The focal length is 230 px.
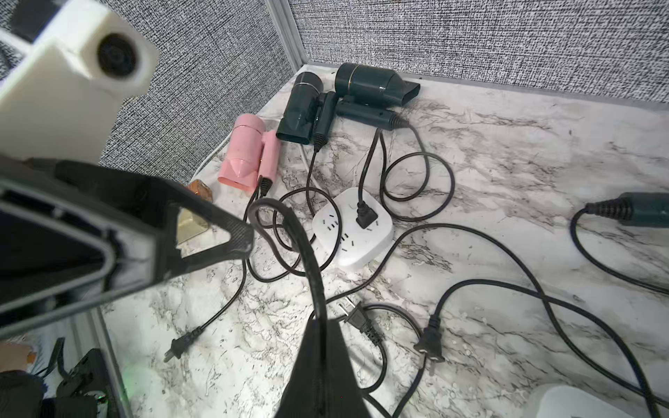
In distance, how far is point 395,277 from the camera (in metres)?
0.307

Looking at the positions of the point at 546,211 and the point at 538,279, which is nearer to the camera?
the point at 538,279

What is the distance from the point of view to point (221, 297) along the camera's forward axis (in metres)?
0.373

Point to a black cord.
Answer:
(307,260)

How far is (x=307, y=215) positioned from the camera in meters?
0.405

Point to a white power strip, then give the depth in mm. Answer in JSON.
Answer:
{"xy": [352, 225], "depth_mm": 331}

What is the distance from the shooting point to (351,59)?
0.627 meters

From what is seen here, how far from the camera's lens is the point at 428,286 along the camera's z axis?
11.38 inches

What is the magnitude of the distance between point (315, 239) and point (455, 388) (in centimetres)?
23.6

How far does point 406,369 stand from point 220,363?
24.4 cm

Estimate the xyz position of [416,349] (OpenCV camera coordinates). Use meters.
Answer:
(0.097, 0.145, 0.248)

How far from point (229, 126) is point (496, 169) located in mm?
637

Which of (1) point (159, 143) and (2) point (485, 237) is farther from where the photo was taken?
(1) point (159, 143)

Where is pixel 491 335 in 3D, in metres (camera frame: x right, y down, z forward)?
(0.175, 0.131, 0.246)

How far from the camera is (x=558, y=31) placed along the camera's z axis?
13.55 inches

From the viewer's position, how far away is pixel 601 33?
12.50 inches

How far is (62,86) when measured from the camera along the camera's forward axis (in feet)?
0.343

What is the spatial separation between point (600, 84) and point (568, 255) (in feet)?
0.881

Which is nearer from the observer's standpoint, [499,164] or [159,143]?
[499,164]
